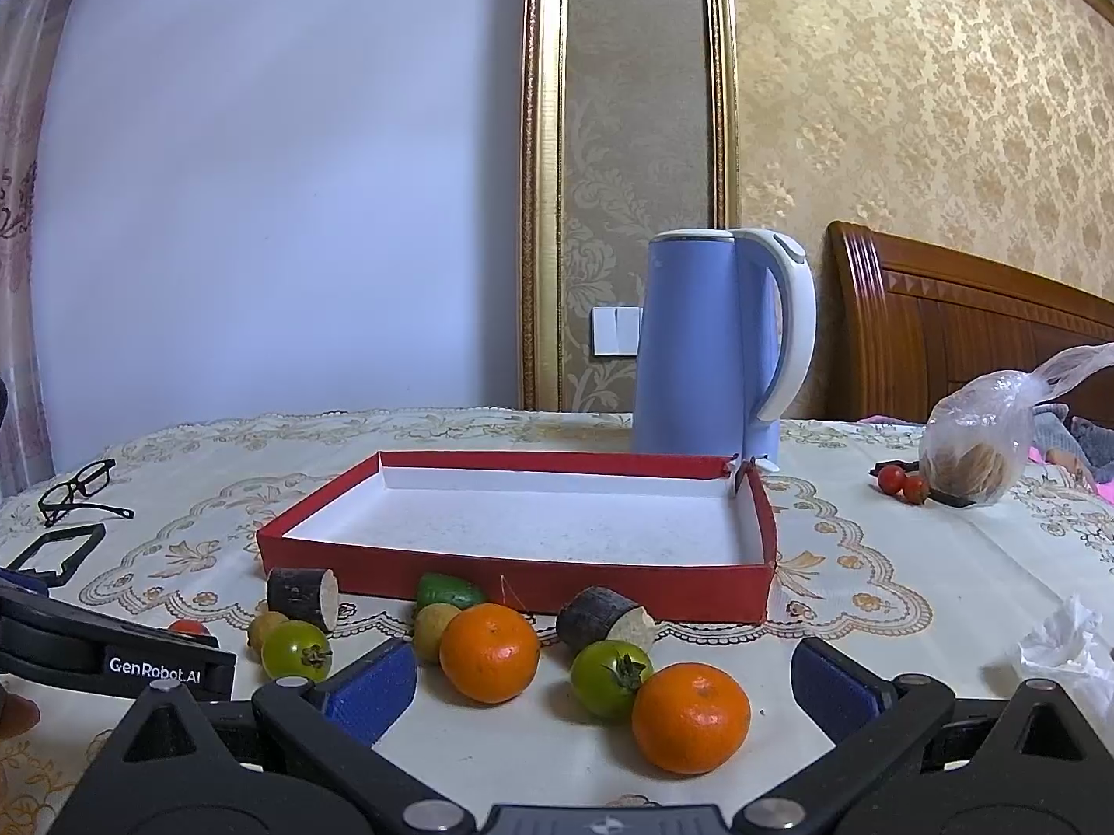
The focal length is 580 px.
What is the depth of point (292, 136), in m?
0.880
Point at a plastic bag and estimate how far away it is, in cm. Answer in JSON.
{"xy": [976, 438], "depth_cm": 42.6}
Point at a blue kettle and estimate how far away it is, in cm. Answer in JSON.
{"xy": [717, 381], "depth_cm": 50.1}
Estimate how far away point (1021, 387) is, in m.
0.415
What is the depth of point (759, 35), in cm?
91.2
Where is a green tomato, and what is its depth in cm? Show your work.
Position in the image: (609, 672)
Edge pixels: (589, 710), (627, 643)
Size in pixels = √((627 - 589)² + (710 - 643)²) = 77 px
Real size ≈ 3.2 cm
Depth = focal length · real size / size in pixels = 580 · 3.2 / 77 = 24.1 cm
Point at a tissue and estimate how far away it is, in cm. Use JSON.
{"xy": [1059, 644], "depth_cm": 21.4}
